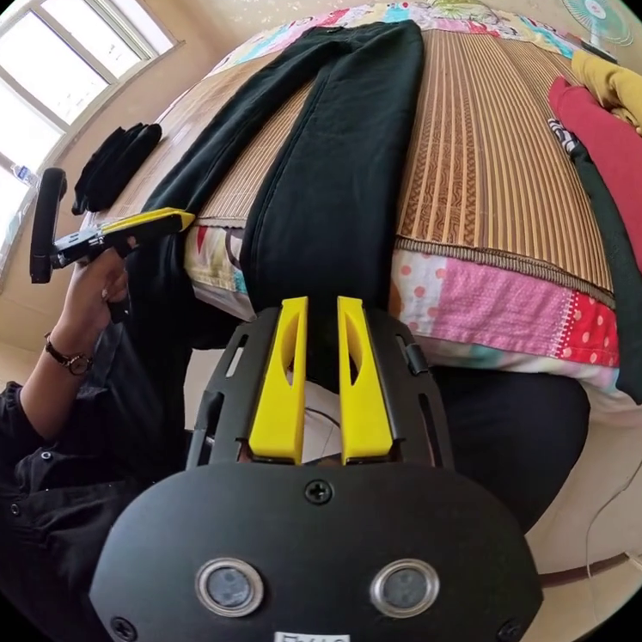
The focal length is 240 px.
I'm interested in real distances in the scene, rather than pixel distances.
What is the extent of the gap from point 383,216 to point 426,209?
43 millimetres

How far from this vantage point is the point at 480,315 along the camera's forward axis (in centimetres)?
16.5

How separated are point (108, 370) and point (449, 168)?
20.55 inches

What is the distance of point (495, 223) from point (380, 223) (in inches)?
3.96

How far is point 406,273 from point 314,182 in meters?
0.128

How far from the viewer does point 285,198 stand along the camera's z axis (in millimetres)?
216

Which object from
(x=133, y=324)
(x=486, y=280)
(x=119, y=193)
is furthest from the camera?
(x=119, y=193)

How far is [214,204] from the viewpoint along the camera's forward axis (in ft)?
0.864

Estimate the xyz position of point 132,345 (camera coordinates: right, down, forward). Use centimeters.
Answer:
(-30.1, 4.3, 31.4)

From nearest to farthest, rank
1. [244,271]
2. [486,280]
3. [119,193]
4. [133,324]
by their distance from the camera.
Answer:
[486,280]
[244,271]
[133,324]
[119,193]

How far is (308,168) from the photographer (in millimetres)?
221

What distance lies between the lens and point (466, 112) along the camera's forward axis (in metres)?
0.198

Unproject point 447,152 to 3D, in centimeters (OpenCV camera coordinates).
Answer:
(13.4, -17.4, 19.3)

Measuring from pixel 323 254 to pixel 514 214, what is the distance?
175 millimetres

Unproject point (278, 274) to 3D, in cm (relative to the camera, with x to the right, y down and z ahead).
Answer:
(-3.8, -4.1, 20.8)

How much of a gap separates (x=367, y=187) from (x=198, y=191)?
0.226 meters

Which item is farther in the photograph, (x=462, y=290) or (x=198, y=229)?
(x=198, y=229)

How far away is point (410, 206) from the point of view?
0.627 ft

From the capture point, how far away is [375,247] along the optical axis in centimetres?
18.1

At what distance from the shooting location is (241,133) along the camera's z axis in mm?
282

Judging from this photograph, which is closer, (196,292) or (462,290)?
(462,290)

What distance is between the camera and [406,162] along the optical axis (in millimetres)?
206
